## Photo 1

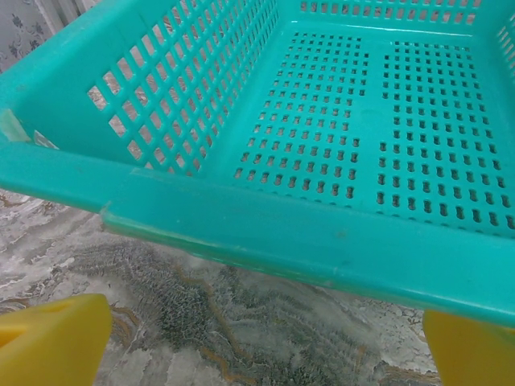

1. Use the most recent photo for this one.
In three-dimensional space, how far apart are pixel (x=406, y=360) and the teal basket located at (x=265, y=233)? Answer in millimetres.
~120mm
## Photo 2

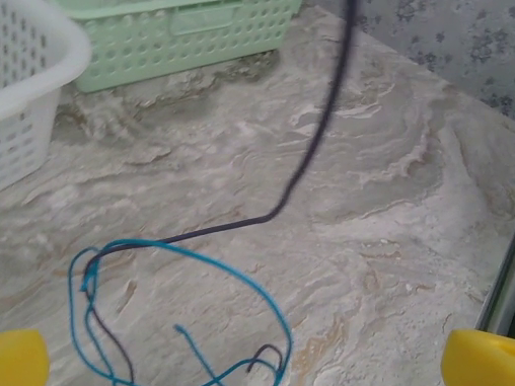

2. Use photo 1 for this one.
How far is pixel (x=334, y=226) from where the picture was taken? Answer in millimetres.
~65mm
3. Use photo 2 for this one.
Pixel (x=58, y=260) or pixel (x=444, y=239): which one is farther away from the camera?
pixel (x=444, y=239)
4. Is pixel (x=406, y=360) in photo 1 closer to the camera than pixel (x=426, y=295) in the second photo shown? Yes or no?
yes
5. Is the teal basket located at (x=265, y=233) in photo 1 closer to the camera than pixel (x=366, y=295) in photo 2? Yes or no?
yes
